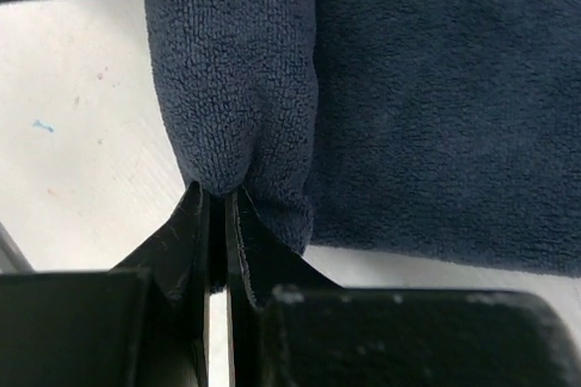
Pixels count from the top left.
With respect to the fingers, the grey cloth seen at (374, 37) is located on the right.
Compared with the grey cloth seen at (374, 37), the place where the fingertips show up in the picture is lower.
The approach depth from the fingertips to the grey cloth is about 0.038 meters.
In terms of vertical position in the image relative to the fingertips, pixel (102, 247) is further down.
